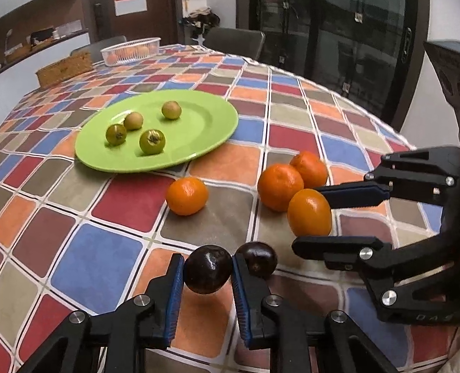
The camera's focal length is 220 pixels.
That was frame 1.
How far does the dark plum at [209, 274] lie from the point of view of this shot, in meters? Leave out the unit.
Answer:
0.103
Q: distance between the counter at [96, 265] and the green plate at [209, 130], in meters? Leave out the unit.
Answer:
0.193
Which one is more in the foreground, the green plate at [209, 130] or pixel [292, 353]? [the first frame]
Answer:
pixel [292, 353]
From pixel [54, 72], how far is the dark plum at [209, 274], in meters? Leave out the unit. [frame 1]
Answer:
1.000
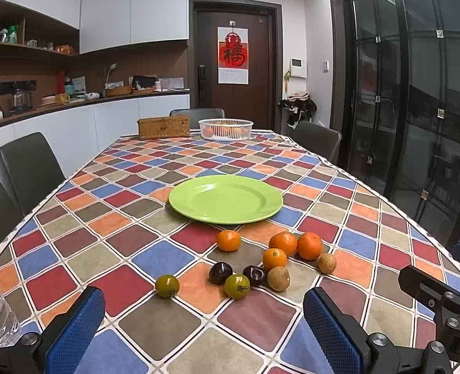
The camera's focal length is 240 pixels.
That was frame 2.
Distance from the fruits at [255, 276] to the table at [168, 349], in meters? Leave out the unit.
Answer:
0.128
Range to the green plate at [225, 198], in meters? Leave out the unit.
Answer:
0.493
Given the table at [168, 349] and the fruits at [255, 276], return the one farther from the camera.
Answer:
fruits
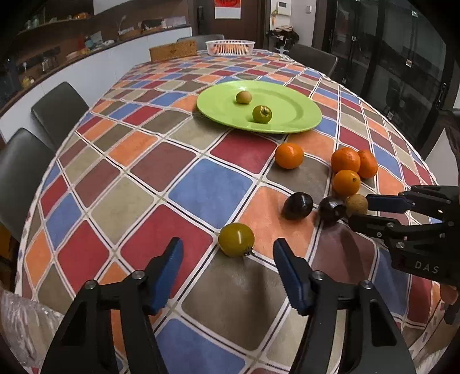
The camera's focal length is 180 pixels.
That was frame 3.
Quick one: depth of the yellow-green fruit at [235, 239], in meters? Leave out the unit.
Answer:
0.127
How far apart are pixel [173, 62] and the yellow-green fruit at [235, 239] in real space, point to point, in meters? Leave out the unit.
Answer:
0.895
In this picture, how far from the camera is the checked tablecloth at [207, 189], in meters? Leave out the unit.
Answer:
0.181
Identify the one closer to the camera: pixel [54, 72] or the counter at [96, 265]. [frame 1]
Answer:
counter at [96, 265]
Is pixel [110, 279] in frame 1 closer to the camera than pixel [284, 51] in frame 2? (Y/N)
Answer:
Y.
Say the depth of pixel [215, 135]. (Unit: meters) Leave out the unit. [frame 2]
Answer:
1.088
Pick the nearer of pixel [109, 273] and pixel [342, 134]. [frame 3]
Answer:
pixel [109, 273]
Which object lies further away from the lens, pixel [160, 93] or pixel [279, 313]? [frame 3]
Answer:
pixel [160, 93]
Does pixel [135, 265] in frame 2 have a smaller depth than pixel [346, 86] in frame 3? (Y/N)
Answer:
Y.
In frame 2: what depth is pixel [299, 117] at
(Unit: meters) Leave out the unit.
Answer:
2.283
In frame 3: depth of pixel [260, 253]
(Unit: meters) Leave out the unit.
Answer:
0.142
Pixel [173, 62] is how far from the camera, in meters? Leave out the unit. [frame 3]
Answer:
0.645
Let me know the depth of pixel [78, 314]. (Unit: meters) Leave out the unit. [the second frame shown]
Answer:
0.071
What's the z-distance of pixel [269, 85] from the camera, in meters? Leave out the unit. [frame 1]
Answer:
0.450
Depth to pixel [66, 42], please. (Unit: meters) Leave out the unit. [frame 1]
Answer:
1.105
